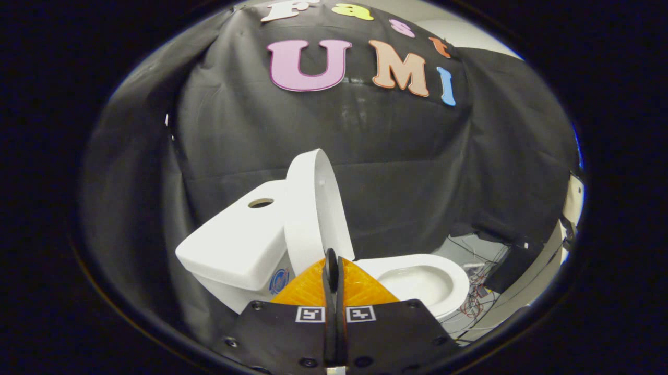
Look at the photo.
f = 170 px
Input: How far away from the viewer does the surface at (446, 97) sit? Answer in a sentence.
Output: The z-distance from the camera to the surface at (446, 97) is 0.623 meters.
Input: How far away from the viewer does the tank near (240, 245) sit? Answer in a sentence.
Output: The z-distance from the camera to the tank near (240, 245) is 0.151 meters.
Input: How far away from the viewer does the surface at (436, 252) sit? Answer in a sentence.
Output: The z-distance from the camera to the surface at (436, 252) is 0.942 meters.
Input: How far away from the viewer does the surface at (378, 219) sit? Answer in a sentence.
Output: The z-distance from the camera to the surface at (378, 219) is 0.749 meters.
